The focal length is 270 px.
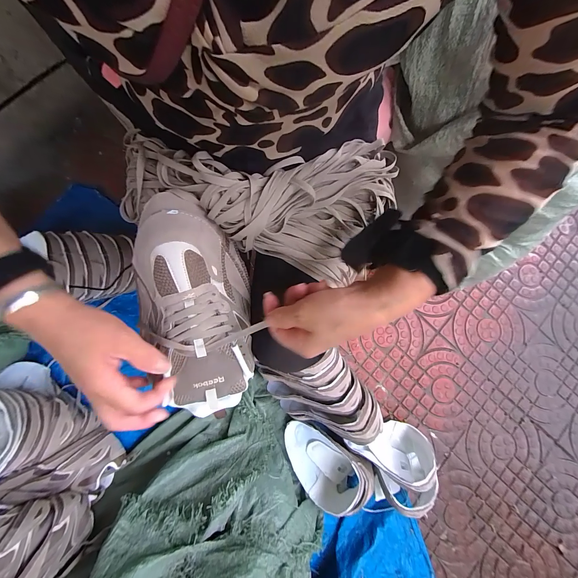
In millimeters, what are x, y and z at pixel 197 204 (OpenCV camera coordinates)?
(-101, -93, 294)

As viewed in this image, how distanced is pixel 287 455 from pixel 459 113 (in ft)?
2.81

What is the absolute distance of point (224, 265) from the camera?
323 millimetres

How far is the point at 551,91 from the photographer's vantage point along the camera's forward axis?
0.574 ft

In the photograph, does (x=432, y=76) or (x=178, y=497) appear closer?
(x=432, y=76)

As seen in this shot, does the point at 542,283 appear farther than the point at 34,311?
Yes

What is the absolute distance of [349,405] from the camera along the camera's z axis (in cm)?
63.3

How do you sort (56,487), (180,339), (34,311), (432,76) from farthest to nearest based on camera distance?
(56,487) → (432,76) → (180,339) → (34,311)

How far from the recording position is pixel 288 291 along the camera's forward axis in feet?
0.94

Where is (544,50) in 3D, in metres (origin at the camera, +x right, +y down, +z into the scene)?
(0.152, -0.142, 0.158)

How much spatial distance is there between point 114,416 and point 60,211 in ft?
2.54

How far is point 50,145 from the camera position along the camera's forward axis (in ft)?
2.50

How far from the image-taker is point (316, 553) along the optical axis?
0.62 meters

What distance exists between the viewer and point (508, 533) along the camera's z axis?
745 millimetres

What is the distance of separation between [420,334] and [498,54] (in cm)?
77.4

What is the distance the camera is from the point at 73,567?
0.52m

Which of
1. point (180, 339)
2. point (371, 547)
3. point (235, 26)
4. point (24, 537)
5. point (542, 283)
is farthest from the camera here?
point (542, 283)

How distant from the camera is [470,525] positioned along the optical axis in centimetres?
74.8

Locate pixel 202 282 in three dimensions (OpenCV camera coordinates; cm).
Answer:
(-9.8, -0.7, 30.0)

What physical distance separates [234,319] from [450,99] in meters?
0.52

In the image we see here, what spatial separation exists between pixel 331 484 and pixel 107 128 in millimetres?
1199

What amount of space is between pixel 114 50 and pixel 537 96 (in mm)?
271

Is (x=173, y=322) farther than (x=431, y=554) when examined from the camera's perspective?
No
